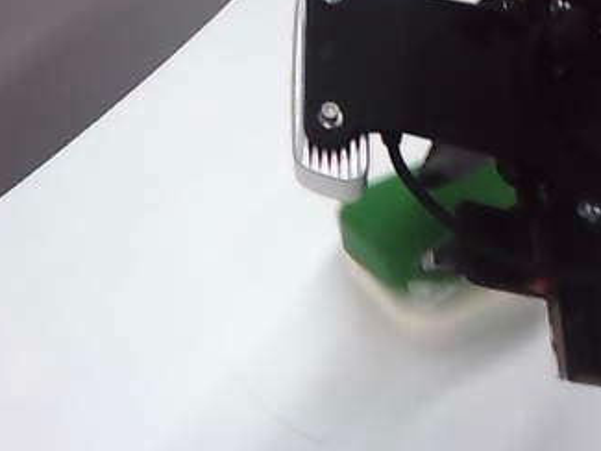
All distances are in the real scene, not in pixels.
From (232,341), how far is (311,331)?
0.041 meters

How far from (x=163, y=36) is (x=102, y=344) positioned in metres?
0.670

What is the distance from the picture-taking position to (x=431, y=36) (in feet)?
0.823

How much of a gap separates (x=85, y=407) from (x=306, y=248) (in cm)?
14.0

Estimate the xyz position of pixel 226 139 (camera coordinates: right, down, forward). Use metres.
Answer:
(-0.045, -0.053, 0.512)

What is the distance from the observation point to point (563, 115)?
0.250m

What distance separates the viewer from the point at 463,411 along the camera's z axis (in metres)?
0.402

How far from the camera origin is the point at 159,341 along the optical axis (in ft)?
1.423

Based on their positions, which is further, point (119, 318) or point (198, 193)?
point (198, 193)

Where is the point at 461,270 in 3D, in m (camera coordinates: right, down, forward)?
(0.051, 0.014, 0.268)

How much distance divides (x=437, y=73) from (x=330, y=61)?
0.033 m

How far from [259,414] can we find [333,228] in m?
0.116

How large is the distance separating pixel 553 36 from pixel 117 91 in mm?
835

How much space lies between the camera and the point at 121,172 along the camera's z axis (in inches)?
19.70

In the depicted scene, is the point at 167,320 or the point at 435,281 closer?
the point at 435,281

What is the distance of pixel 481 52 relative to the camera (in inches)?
9.98

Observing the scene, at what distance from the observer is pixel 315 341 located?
429 millimetres

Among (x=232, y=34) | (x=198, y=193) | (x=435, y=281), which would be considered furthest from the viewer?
(x=232, y=34)

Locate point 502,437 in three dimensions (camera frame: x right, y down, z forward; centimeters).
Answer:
(9.4, 9.9, 39.5)

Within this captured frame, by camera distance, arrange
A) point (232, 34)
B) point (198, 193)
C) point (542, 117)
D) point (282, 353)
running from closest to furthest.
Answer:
1. point (542, 117)
2. point (282, 353)
3. point (198, 193)
4. point (232, 34)

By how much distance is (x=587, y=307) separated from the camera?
252 millimetres

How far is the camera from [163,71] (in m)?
0.549

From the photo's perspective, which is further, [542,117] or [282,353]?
[282,353]
